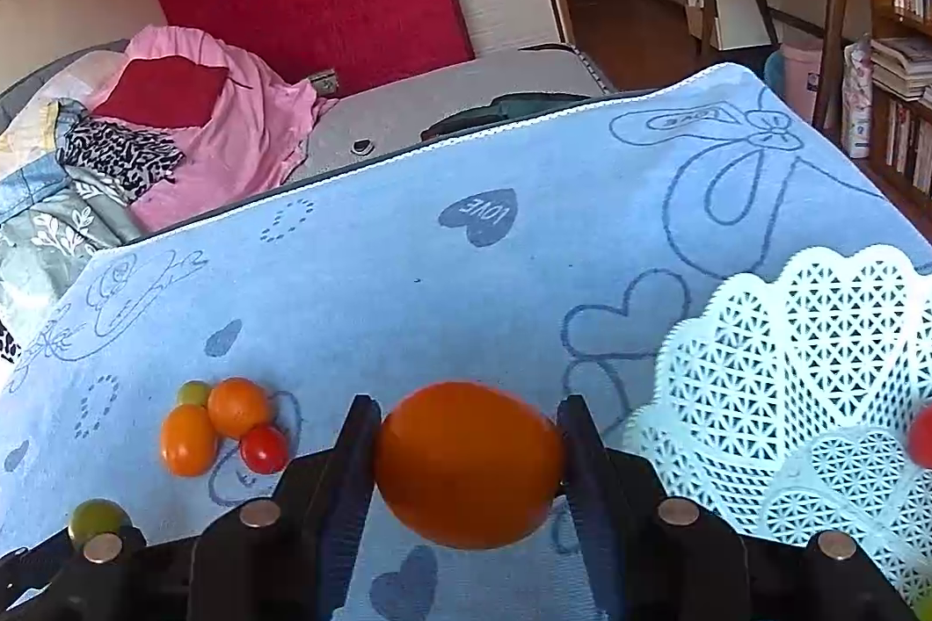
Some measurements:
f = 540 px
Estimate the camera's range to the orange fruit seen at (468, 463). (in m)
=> Approximately 0.101 m
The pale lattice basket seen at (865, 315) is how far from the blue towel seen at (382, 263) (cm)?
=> Approximately 31.4 cm
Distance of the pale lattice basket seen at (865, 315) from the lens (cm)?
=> Approximately 19.2 cm
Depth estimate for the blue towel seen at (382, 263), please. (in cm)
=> Approximately 39.4 cm
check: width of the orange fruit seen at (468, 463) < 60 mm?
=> Yes
